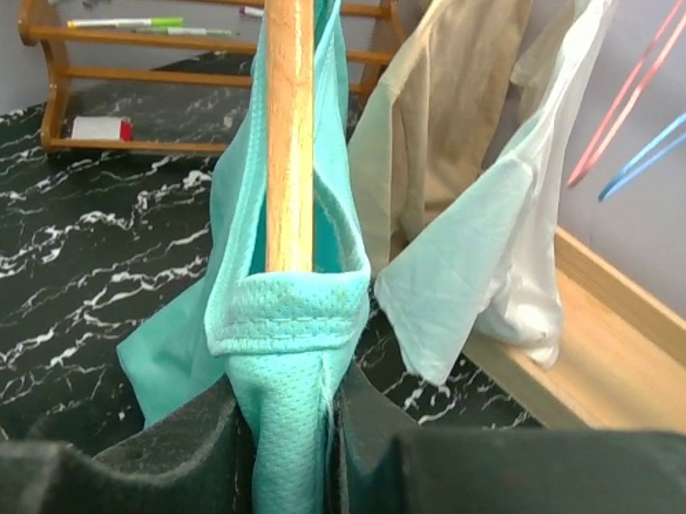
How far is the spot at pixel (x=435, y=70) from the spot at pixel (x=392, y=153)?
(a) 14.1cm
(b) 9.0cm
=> b
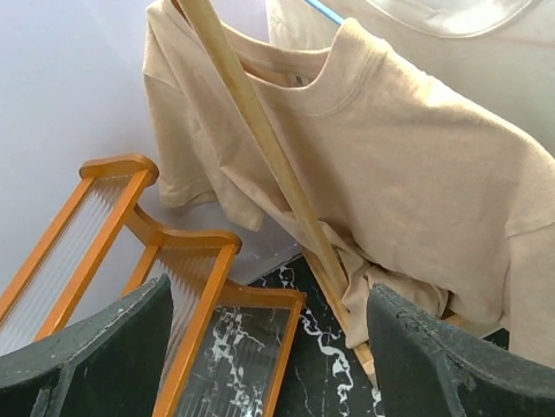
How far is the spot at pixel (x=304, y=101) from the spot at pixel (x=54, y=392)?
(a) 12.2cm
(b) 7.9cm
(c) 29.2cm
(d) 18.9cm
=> c
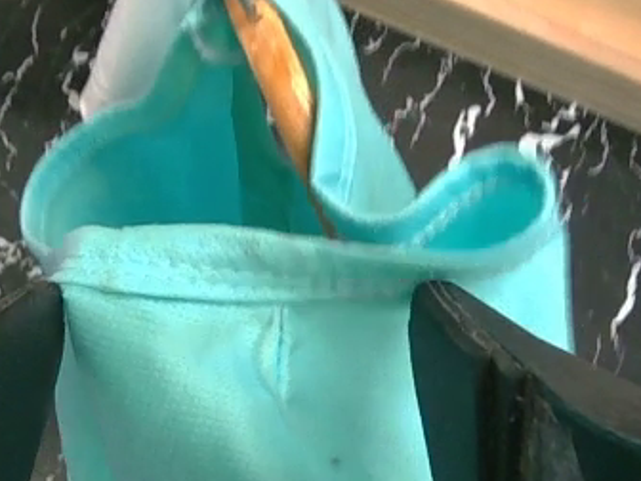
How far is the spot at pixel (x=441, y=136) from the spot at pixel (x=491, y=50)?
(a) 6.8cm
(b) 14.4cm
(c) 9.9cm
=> a
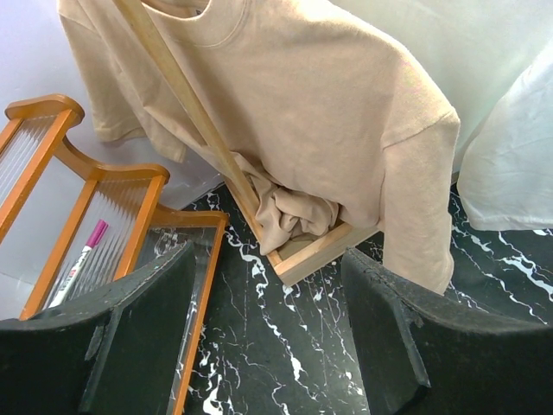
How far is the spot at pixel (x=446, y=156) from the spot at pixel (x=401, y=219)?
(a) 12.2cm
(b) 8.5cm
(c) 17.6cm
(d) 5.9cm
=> d
